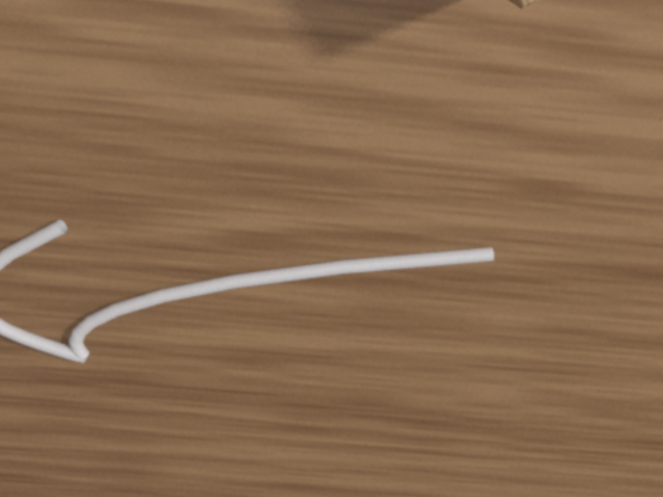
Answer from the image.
So how far away from us is the spot at <409, 323> in this picture?
Answer:
~32.0 cm.
Estimate, in the real 3D scene, the distance from the spot at <622, 362> to the spot at <409, 323>.
Answer:
~10.4 cm.
Estimate the camera's range to the spot at <622, 362>.
Answer:
~32.9 cm.
depth of the spot at <294, 302>
Answer:
~31.5 cm.
What distance is the spot at <298, 351> from the camera at?
Answer:
~32.7 cm.
Is it the spot at <49, 399> or the spot at <656, 214> that's closer to the camera?
Answer:
The spot at <656, 214>.
